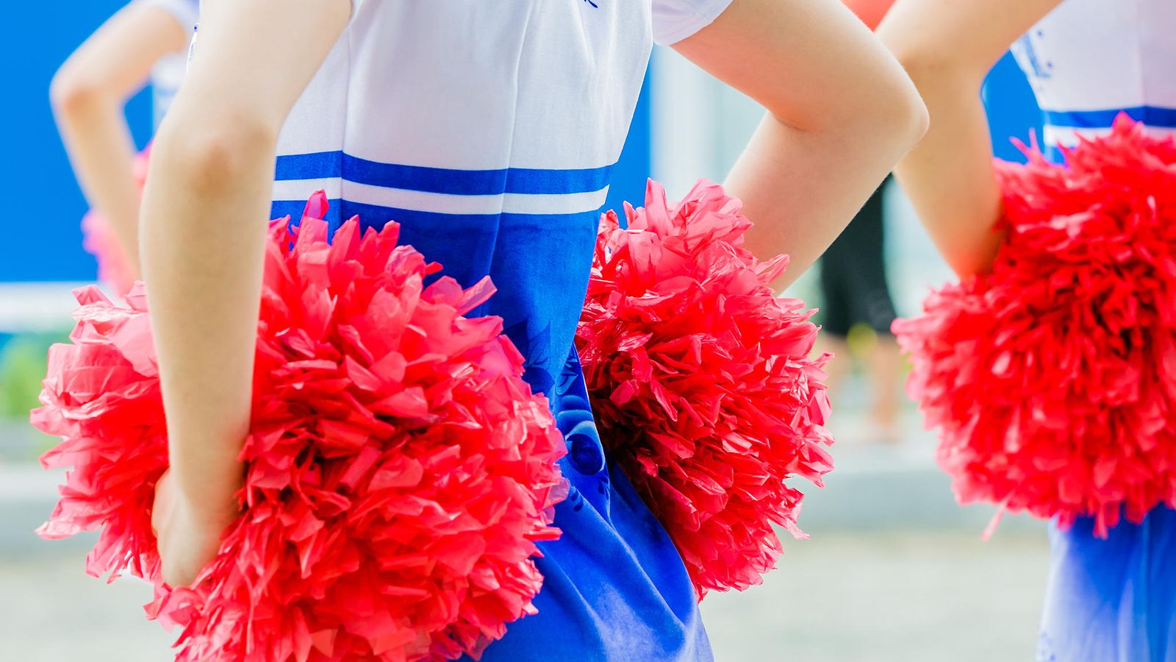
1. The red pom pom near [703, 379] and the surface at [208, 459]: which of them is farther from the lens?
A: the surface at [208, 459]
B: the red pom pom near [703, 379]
B
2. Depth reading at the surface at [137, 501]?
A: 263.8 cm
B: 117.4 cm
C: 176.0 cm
B
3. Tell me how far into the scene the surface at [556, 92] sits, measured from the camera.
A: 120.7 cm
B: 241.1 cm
A
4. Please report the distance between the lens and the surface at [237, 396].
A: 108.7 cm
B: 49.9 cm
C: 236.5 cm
A
